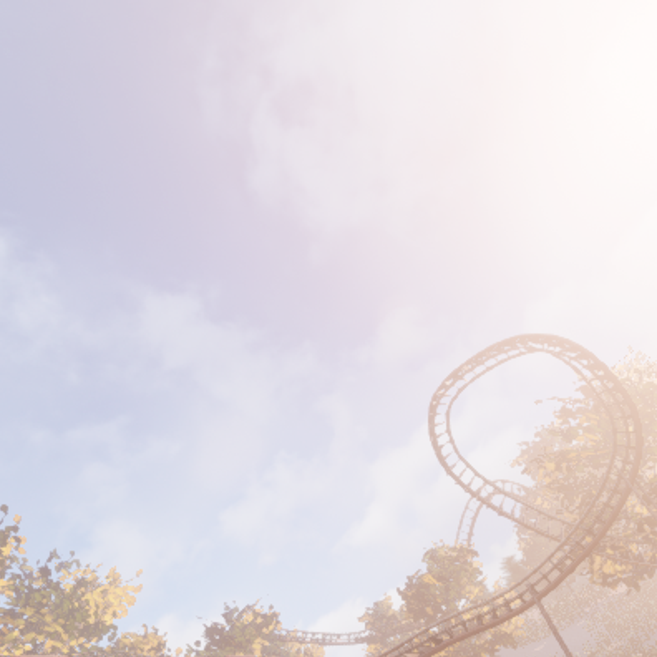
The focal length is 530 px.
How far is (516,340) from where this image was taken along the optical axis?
33921 millimetres

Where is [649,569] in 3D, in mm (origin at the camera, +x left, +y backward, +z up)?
(-21148, -33529, -15970)

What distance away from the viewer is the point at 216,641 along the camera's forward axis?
53620 mm

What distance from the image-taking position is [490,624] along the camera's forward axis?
27550 millimetres

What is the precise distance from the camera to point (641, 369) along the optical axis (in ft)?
132

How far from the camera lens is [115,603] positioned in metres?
60.7

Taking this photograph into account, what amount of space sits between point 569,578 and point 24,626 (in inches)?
2669

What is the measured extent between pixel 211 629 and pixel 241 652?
616 centimetres

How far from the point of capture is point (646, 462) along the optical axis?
36.3 m

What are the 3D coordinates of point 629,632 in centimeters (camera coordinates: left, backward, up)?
(-3053, -5095, -3093)

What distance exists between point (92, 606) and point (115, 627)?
4.35 meters

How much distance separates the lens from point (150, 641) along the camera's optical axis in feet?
202

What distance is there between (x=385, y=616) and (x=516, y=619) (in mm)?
27794

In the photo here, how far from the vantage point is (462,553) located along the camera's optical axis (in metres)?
48.1

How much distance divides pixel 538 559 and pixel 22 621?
6514cm

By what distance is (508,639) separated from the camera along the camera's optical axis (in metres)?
43.4

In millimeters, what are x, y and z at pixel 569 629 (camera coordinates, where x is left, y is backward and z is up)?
(-30925, -64431, -38666)
